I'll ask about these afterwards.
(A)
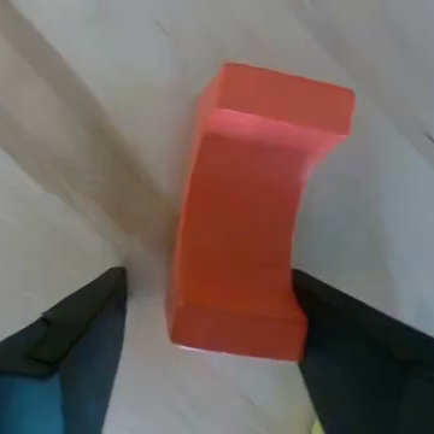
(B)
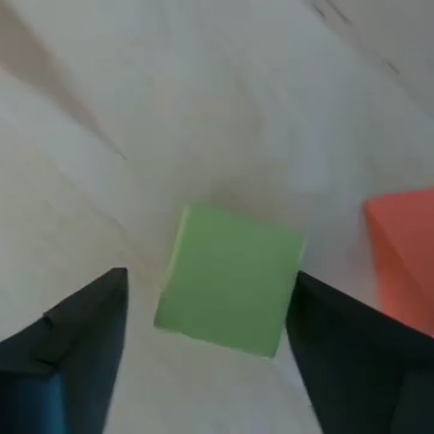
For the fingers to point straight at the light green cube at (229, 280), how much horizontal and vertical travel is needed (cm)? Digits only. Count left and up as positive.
(-0.3, 1.1)
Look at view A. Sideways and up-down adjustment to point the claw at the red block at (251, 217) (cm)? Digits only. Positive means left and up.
(-0.9, 2.3)
